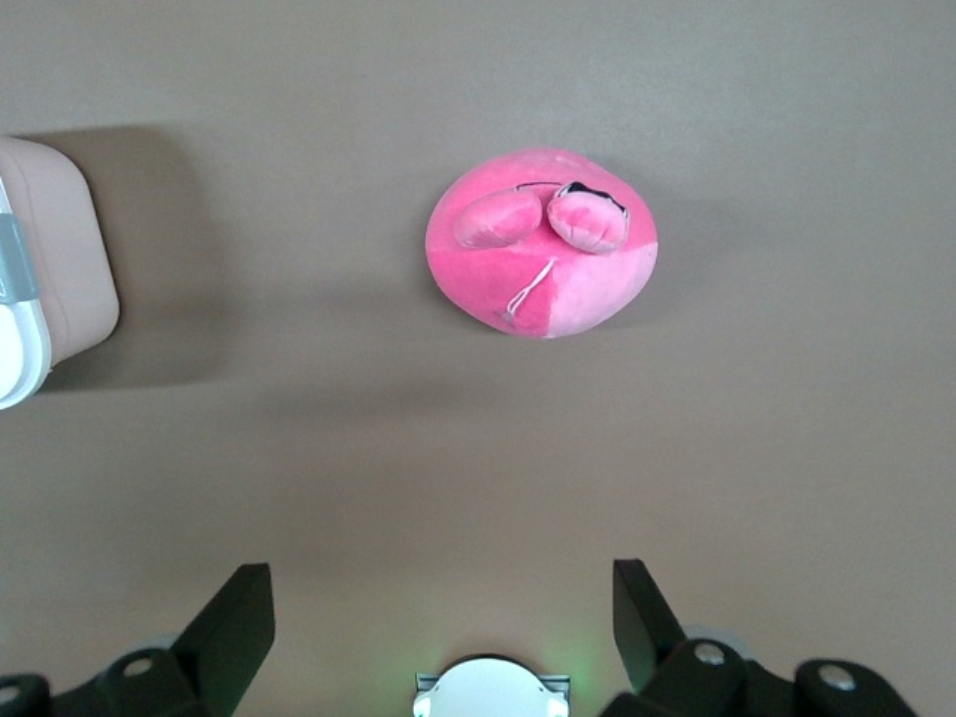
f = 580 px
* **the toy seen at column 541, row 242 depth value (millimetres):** 399
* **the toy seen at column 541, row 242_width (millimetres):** 170
